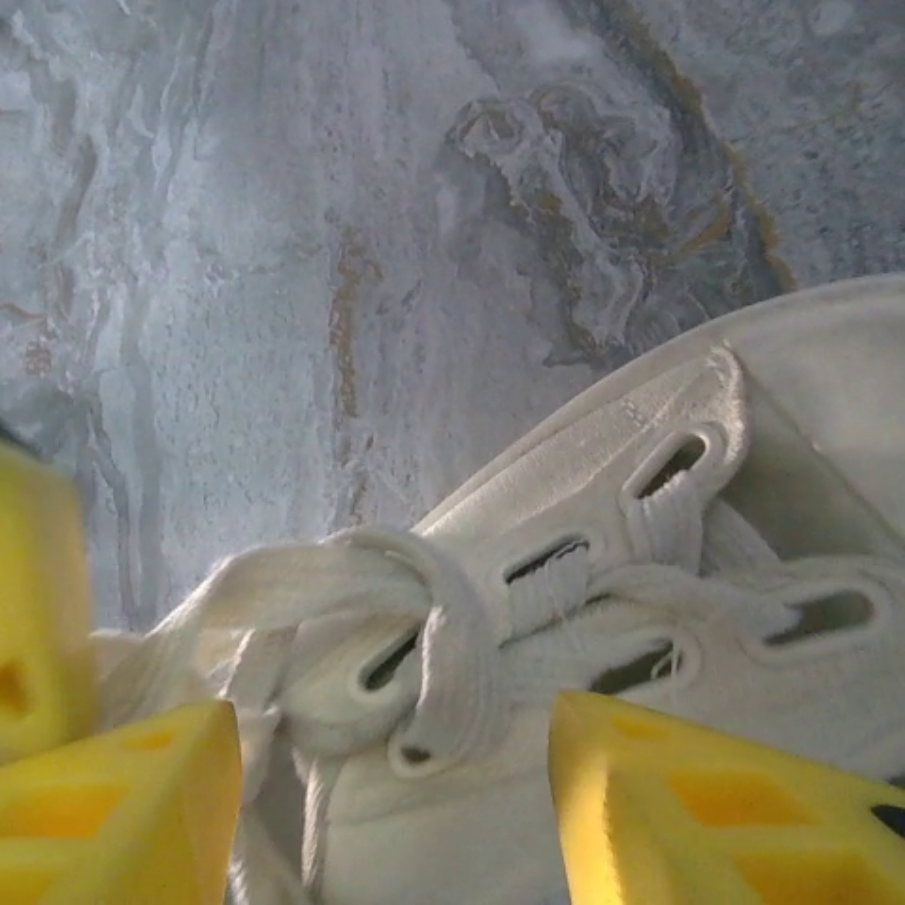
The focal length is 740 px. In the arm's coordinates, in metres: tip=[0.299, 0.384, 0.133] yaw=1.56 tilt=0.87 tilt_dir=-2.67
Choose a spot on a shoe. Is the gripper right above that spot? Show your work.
Shoe: at (734, 538)
Spot straight below the gripper: (490, 719)
Offset right in the image ≈ 0.039 m
Offset up in the image ≈ 0.029 m
Image right, in the arm's axes = (cos(yaw), sin(yaw)) = (cos(1.56), sin(1.56)) = (0.011, 1.000)
Image up, in the arm's axes = (-sin(yaw), cos(yaw)) = (-1.000, 0.011)
Move = offset right × image right + offset up × image up = 0.039 × (0.011, 1.000) + 0.029 × (-1.000, 0.011) = (-0.029, 0.039) m
Goal = tip + move = (0.299, 0.384) + (-0.029, 0.039) = (0.270, 0.423) m
Length of the move = √((-0.029)² + 0.039²) = 0.049 m
Lined up (within 0.02 m)? 0.049 ≥ 0.02, so no
